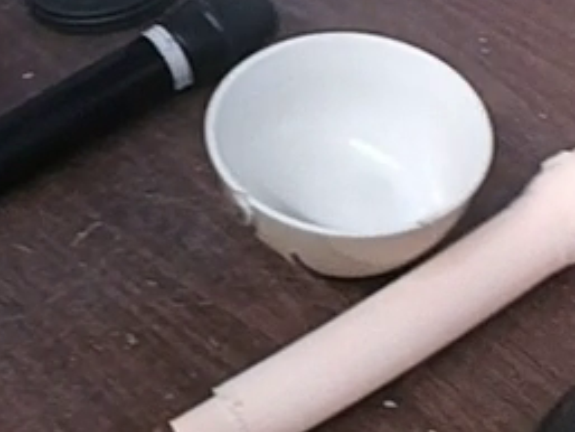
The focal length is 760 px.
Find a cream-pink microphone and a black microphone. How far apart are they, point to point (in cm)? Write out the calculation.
Cream-pink microphone: at (569, 220), depth ≈ 28.8 cm
Black microphone: at (220, 25), depth ≈ 39.8 cm
Gap across the image ≈ 17.3 cm
Depth gap = 39.8 - 28.8 = 11.0 cm
Total distance = sqrt(gap across the image^2 + depth gap^2) = sqrt(17.3^2 + 11.0^2) = 20.5 cm
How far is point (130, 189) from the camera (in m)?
0.38
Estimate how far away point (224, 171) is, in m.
0.29
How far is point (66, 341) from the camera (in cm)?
32.3
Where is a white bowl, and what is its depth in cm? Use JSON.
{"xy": [345, 137], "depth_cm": 35.1}
